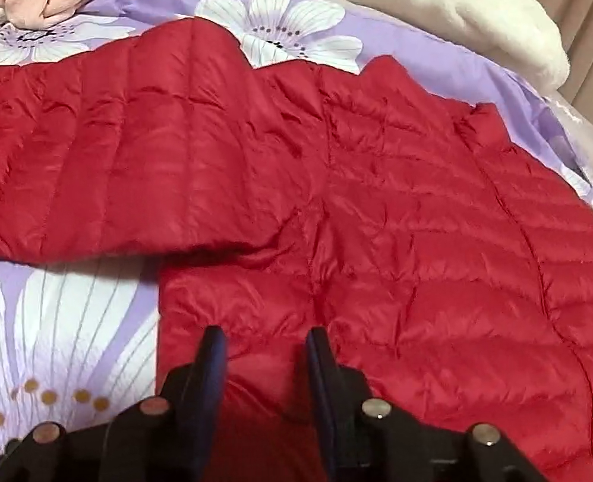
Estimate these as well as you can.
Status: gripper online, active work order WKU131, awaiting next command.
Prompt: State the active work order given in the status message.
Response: WKU131

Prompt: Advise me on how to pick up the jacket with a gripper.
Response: Pinch a fold of the padded fabric gently and lift slowly so that the thin shell doesn't snag or tear.

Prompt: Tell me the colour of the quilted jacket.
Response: Red

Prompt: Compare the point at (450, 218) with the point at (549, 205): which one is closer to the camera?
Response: the point at (450, 218)

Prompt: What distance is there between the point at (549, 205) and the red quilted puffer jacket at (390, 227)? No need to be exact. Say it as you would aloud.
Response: twenty-one centimetres

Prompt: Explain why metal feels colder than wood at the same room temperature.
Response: Metal conducts heat away from your skin faster than wood does, so it feels colder.

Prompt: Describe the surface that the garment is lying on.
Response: It is lying on a purple and white fabric with a large floral print, which looks like bedding.

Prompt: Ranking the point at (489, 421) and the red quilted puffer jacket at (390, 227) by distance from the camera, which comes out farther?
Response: the red quilted puffer jacket at (390, 227)

